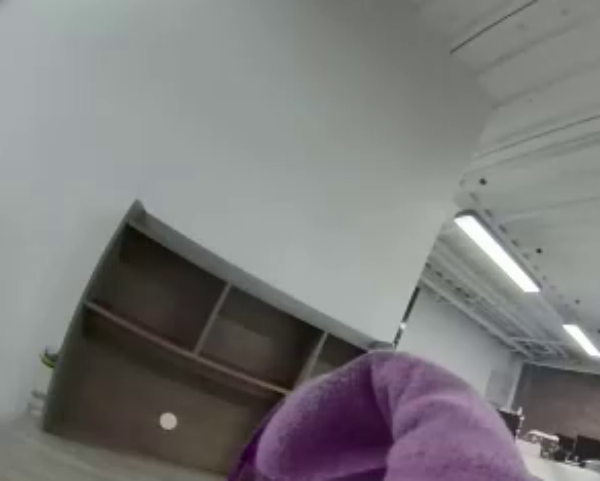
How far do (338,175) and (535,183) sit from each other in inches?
62.44

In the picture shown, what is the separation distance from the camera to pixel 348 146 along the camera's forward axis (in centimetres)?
122.4

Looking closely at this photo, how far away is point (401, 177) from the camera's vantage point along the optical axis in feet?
4.291

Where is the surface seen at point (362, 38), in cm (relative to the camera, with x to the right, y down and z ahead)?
(20.8, -91.6, 133.0)

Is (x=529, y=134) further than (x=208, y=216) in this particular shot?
Yes

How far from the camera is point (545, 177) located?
1675 millimetres

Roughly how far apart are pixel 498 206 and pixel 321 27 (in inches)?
73.94

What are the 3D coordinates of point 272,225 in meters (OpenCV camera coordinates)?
(-0.089, -0.050, 1.068)

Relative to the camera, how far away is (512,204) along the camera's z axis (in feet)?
6.755

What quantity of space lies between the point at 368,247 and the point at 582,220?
185.4cm

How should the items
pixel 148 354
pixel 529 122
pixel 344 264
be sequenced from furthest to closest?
pixel 529 122, pixel 344 264, pixel 148 354

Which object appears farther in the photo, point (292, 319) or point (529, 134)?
point (529, 134)

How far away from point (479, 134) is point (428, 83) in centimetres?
43.1

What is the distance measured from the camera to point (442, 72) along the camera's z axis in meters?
1.514

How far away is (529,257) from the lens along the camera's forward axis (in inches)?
94.72

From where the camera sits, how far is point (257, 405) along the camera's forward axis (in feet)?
3.068

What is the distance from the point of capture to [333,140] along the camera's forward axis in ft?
3.948

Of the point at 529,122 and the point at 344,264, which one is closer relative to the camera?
the point at 344,264

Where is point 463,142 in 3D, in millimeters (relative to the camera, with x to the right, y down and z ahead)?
(815, -560, 1497)

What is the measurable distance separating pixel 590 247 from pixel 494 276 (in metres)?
1.198

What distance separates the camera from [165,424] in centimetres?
83.6

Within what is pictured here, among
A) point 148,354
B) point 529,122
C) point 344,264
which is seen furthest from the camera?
point 529,122

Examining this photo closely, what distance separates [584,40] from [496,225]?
1739 millimetres
